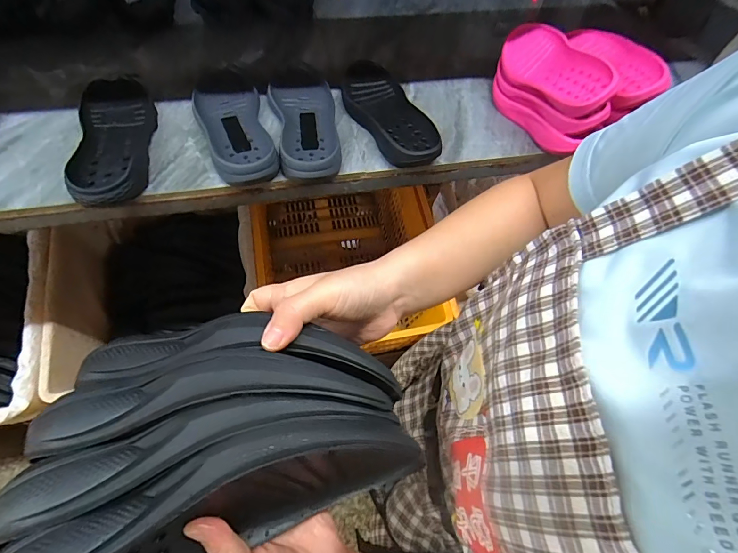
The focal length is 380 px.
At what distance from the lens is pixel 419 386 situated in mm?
453

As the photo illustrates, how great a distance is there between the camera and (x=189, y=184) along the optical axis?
52.9 centimetres

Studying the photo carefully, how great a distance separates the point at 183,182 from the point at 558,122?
0.568 metres

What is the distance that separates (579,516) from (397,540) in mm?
283

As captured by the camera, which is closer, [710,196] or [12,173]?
[710,196]

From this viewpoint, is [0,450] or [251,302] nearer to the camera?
[251,302]

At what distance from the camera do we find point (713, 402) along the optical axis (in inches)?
6.55

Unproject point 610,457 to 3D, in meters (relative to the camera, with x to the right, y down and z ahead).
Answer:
(0.104, 0.078, 0.171)

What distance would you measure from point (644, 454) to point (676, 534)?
28 millimetres

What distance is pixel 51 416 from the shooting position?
0.872 ft

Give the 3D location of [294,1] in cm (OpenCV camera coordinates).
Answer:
(-17.2, -62.6, 81.9)

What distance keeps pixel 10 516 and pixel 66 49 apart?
3.123ft

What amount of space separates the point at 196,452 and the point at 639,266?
0.259m

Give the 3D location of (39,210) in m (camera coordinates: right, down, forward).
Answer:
(-0.451, -0.091, 0.492)

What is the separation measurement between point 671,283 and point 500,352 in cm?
9.4

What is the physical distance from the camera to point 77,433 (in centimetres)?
25.3

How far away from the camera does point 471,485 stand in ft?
0.809

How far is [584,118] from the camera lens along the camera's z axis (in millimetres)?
550

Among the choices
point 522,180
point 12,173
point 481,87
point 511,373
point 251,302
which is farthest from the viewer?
point 481,87

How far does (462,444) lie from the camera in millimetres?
272

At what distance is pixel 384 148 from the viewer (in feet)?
1.854

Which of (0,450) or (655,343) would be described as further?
(0,450)

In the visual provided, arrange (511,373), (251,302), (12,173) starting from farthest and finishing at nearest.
(12,173) > (251,302) > (511,373)
